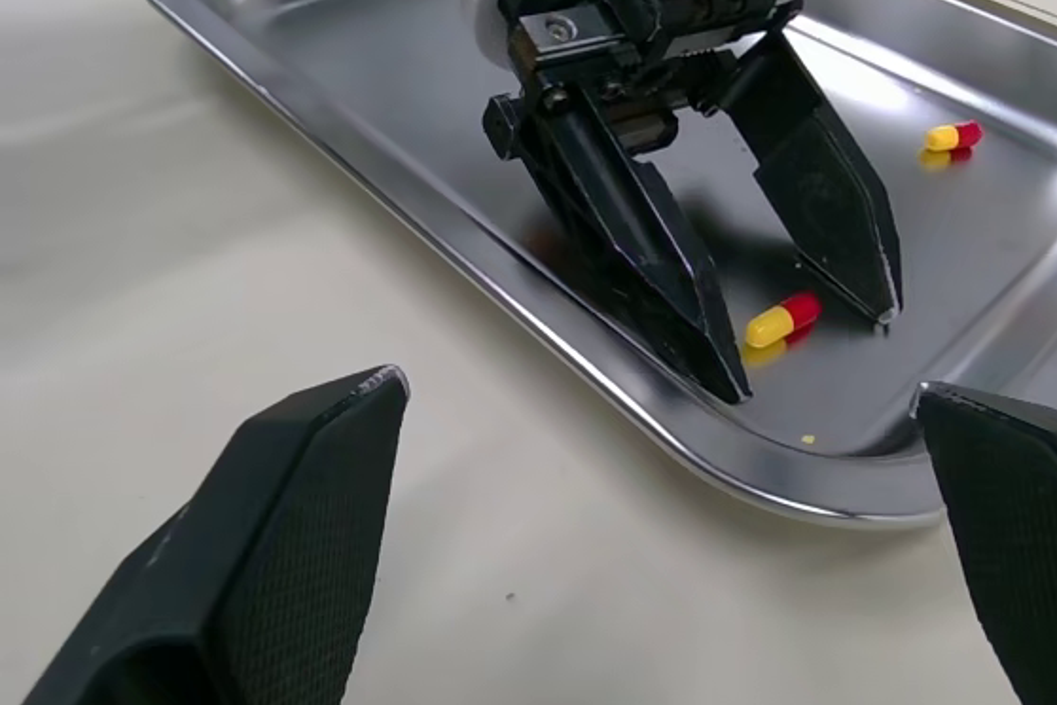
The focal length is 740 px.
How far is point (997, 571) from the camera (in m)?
0.083
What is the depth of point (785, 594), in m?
0.141
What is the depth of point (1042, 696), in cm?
7.5
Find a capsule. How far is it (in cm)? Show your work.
Pixel: (961, 135)
Endpoints: (924, 140), (982, 133)
Size in the image = √((982 − 924)² + (140 − 133)²) = 58 px
Physical size ≈ 1.9 cm
Distance from the camera = focal length × physical size / size in the image = 740 × 1.9 / 58 = 24.2 cm
